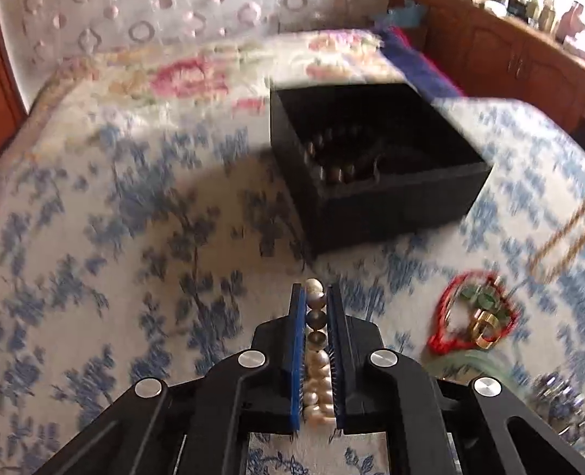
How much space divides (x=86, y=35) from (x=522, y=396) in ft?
7.39

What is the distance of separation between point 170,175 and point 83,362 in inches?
6.46

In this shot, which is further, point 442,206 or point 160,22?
point 160,22

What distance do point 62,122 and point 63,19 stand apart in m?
1.26

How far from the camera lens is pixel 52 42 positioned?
53.00 inches

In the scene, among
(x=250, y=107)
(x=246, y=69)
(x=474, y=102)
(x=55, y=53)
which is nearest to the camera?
(x=474, y=102)

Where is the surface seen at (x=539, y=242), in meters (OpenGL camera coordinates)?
(0.207, -0.009, -0.225)

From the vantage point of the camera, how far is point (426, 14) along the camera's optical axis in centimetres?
149.4

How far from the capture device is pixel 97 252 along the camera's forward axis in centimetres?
21.3

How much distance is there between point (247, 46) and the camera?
44.22 inches

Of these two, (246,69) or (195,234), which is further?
(246,69)

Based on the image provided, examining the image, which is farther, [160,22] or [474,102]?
[160,22]

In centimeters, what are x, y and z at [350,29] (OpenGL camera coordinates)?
(36.6, 136.4, -186.7)

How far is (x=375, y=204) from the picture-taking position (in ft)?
0.62

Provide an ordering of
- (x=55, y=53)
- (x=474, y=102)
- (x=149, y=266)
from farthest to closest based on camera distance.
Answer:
(x=55, y=53) → (x=474, y=102) → (x=149, y=266)

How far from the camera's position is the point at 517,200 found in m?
0.26

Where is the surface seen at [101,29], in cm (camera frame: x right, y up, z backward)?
(-114.7, 117.1, -143.3)

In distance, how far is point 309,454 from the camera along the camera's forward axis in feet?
0.47

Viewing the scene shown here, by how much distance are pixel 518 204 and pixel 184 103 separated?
0.87m

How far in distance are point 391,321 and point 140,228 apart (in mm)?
183

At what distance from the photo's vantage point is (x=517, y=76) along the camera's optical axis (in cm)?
111.0

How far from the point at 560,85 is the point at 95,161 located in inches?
59.54

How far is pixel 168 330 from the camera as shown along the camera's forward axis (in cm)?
18.2
